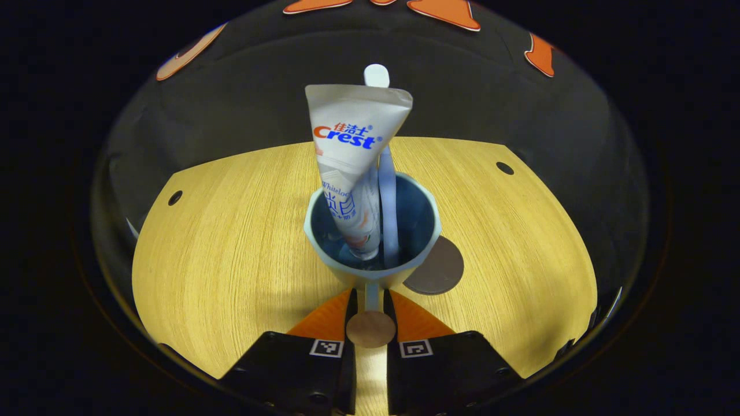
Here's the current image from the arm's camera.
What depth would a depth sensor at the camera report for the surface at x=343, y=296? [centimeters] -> roughly 12.4 cm
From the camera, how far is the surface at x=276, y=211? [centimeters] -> roughly 24.9 cm
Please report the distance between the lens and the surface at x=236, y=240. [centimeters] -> roughly 21.2 cm
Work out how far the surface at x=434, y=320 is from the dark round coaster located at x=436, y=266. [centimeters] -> roughly 12.2 cm
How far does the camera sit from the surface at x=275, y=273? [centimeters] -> roughly 18.9 cm
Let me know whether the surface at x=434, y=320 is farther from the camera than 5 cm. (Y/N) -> Y
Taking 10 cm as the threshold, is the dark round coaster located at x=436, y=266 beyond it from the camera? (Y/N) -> Y
